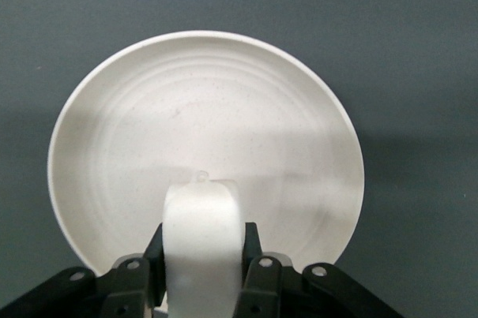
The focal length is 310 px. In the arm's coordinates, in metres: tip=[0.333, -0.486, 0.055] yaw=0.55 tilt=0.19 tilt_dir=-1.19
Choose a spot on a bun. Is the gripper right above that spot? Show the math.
Bun: at (201, 248)
Going straight down, the gripper lands at: (208, 253)
Offset right in the picture ≈ 0.001 m
Offset up in the picture ≈ 0.024 m
Picture right, in the arm's axes = (cos(yaw), sin(yaw)) = (cos(0.55), sin(0.55)) = (0.853, 0.523)
Picture up, in the arm's axes = (-sin(yaw), cos(yaw)) = (-0.523, 0.853)
Move = offset right × picture right + offset up × picture up = 0.001 × (0.853, 0.523) + 0.024 × (-0.523, 0.853) = (-0.012, 0.021) m
Goal = tip + move = (0.333, -0.486) + (-0.012, 0.021) = (0.321, -0.465) m
Distance to move = √((-0.012)² + 0.021²) = 0.024 m
Lined up (within 0.02 m)? 0.024 ≥ 0.02, so no
